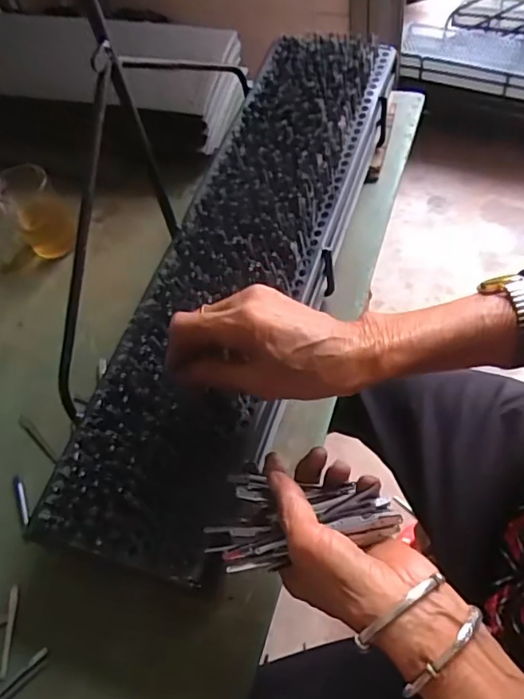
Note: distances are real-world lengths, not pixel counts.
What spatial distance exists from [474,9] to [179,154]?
4.149ft

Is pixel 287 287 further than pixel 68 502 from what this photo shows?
Yes

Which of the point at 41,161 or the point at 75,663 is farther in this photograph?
the point at 41,161

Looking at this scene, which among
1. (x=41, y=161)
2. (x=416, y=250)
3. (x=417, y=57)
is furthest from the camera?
(x=417, y=57)

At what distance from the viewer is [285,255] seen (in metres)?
0.475

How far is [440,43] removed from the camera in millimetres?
1511

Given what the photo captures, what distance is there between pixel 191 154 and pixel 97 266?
17.8 centimetres

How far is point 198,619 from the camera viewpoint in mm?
402

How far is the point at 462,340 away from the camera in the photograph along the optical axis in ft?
1.158

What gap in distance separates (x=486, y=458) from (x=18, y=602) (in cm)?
43.2

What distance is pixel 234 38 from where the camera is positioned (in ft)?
2.340

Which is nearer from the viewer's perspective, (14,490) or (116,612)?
(116,612)

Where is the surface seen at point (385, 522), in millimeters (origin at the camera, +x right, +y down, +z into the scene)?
(75, 105, 317)

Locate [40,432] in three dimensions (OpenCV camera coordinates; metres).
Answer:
(-0.206, 0.079, 0.508)

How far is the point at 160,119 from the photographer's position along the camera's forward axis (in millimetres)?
646

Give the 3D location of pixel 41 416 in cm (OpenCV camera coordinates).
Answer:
(-20.8, 6.5, 51.7)

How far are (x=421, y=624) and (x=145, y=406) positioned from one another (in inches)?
9.82

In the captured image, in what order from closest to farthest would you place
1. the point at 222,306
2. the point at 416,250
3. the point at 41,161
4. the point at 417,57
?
the point at 222,306
the point at 41,161
the point at 416,250
the point at 417,57

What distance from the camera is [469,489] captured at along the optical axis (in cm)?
51.4

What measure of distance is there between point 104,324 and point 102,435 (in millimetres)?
199

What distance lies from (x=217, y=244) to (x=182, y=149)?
9.32 inches

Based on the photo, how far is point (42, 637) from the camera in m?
0.402

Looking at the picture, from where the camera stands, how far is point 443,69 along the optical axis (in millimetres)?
1495
